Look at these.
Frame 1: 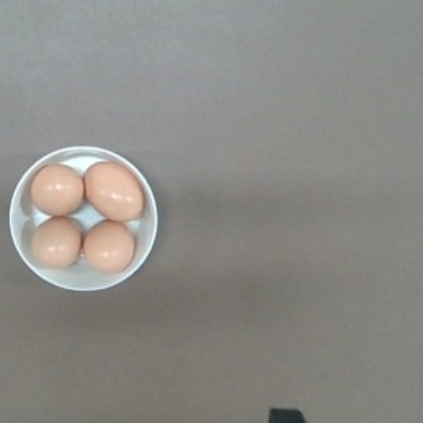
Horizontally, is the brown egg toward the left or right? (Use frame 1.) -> left
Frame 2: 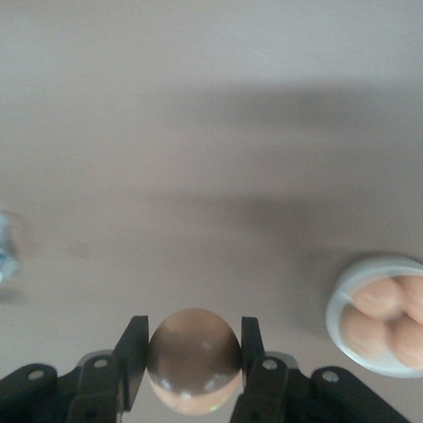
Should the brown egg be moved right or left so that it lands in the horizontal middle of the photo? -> left
